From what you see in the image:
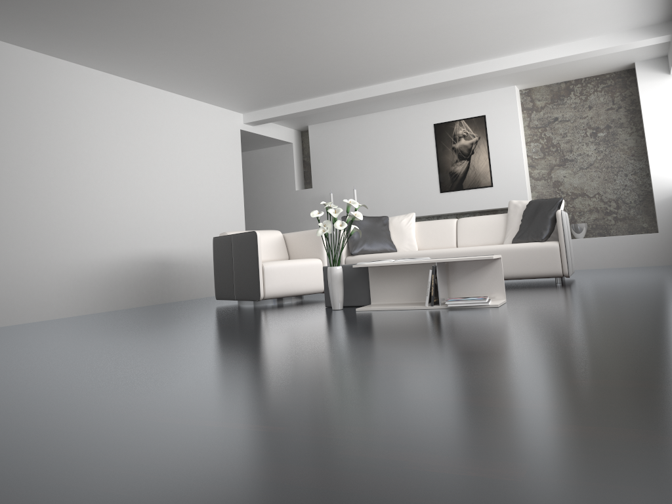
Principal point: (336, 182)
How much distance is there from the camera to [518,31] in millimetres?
5840

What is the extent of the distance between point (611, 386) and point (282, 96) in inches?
253

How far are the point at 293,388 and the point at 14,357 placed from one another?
187 cm

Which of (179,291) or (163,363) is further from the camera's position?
(179,291)

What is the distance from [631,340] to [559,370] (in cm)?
59

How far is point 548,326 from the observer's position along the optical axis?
2.63 meters

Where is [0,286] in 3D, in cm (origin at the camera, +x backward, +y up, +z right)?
(-488, -88, -283)

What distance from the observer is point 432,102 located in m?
8.35

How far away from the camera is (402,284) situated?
4.16 m

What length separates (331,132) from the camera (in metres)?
9.10

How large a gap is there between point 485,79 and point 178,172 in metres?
4.05

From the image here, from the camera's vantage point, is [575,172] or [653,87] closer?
[653,87]

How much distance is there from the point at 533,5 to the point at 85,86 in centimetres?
445

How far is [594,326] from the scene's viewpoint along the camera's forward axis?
253 centimetres

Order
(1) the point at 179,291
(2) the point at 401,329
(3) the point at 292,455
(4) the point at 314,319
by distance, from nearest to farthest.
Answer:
1. (3) the point at 292,455
2. (2) the point at 401,329
3. (4) the point at 314,319
4. (1) the point at 179,291

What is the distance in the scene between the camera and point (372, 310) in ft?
13.0

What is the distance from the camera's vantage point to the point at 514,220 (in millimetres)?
5868

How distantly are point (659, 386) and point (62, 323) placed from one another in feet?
14.8

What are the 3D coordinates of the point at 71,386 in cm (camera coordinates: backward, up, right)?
(-203, -71, -93)

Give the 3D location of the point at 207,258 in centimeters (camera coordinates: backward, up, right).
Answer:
(-723, -95, -161)

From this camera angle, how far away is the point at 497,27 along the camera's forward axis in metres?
5.69

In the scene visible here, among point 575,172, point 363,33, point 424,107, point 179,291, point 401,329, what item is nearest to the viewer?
point 401,329

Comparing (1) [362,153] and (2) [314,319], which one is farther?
(1) [362,153]
